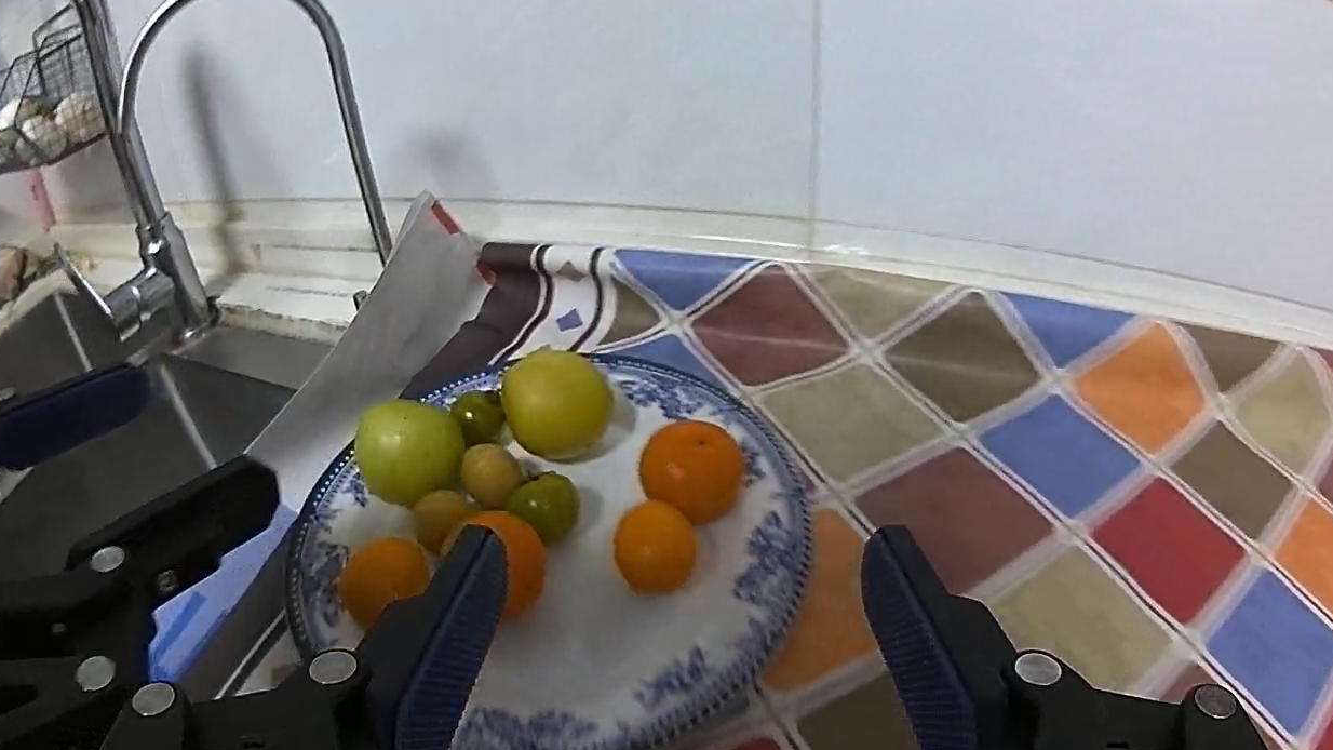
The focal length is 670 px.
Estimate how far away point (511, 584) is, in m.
0.22
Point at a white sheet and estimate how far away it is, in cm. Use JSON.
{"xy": [385, 315], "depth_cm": 33.6}
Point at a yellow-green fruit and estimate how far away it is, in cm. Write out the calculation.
Pixel: (557, 406)
Opposite edges: (535, 352), (581, 455)
Span in the image = √((581 − 535)² + (455 − 352)²) = 113 px
Physical span ≈ 5.0 cm
Depth = focal length × physical span ÷ span in the image = 670 × 5.0 ÷ 113 = 29.6 cm
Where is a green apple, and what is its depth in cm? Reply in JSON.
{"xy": [406, 452], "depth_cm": 25.9}
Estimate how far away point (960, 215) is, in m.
0.34
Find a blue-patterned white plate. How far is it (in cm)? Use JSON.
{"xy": [633, 736], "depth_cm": 18.4}
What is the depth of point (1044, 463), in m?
0.29
